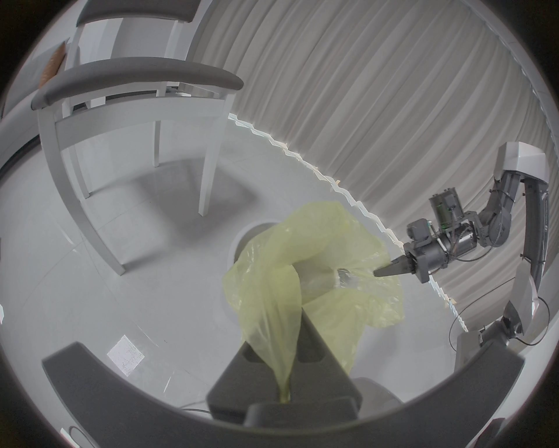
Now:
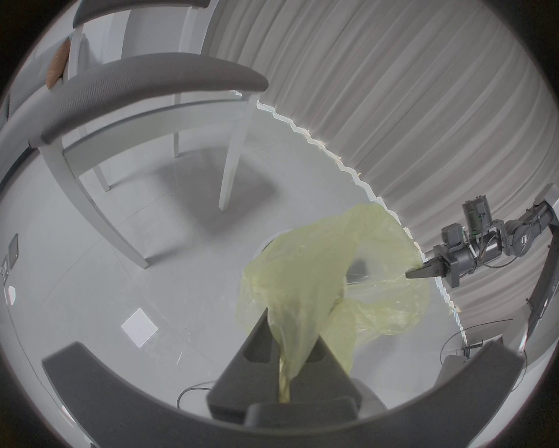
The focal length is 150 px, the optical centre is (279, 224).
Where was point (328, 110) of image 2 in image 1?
[304, 123]
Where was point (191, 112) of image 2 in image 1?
[174, 103]
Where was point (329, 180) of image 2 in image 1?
[309, 188]
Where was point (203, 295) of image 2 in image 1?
[183, 303]
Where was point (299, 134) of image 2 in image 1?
[277, 148]
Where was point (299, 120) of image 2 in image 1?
[276, 134]
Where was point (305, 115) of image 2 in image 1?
[282, 129]
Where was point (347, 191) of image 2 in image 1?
[327, 197]
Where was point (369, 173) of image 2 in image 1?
[347, 179]
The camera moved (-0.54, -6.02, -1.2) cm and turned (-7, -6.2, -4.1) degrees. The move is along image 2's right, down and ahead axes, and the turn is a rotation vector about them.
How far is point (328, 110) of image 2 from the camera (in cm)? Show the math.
In image 1: (304, 123)
Lens distortion: too large to triangulate
Depth by eye ≈ 98.9 cm
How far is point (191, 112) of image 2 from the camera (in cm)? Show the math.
In image 1: (174, 103)
Lens distortion: too large to triangulate
Depth by eye ≈ 17.6 cm
